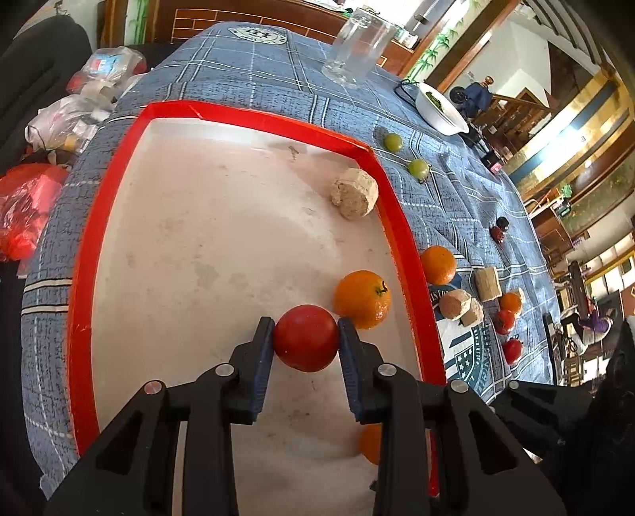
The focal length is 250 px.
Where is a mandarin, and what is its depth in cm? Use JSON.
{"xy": [362, 296], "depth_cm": 13.5}
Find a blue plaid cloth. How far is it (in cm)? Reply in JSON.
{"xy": [453, 210], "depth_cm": 27.9}
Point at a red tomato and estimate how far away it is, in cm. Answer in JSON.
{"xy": [305, 334], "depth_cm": 10.5}
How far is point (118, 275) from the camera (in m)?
0.10
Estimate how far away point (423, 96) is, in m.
0.38
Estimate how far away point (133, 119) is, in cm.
14.1
